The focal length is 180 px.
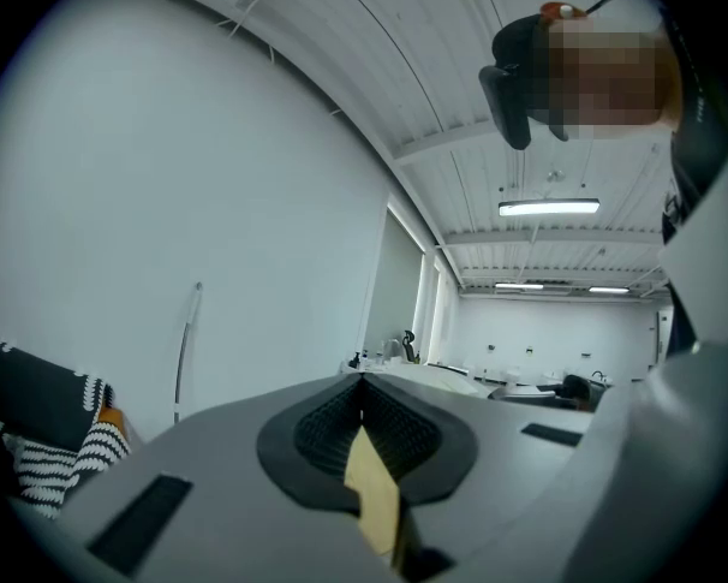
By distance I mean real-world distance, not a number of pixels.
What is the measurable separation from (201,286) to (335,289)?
0.771m

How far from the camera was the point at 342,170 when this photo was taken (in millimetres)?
1193

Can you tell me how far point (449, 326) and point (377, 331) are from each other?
284.2cm

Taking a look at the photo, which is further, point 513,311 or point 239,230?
point 513,311

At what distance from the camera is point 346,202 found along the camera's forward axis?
48.83 inches

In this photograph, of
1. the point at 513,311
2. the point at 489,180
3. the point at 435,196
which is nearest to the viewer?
the point at 489,180

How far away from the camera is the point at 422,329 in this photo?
2624 millimetres

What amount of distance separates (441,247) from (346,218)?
2.089 meters

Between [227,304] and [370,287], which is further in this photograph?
[370,287]

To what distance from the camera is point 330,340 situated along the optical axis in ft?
3.870

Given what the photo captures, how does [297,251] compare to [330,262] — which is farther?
[330,262]

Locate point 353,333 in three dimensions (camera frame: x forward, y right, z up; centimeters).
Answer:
(135.7, -7.7, -32.1)

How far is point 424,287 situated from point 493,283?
90.84 inches

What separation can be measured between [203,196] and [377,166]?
59.65 inches

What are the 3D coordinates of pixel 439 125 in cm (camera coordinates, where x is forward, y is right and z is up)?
(114.3, 64.2, 140.5)

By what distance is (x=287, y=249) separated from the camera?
91.0 cm

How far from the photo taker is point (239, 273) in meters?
0.721

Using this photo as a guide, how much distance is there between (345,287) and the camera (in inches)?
50.12

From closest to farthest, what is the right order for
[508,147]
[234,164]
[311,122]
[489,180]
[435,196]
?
1. [234,164]
2. [311,122]
3. [508,147]
4. [489,180]
5. [435,196]

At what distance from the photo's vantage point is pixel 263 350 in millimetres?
819

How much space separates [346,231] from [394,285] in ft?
3.022

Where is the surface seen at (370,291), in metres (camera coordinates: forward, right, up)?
(1.510, 0.055, 0.000)

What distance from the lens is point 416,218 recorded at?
2242 millimetres
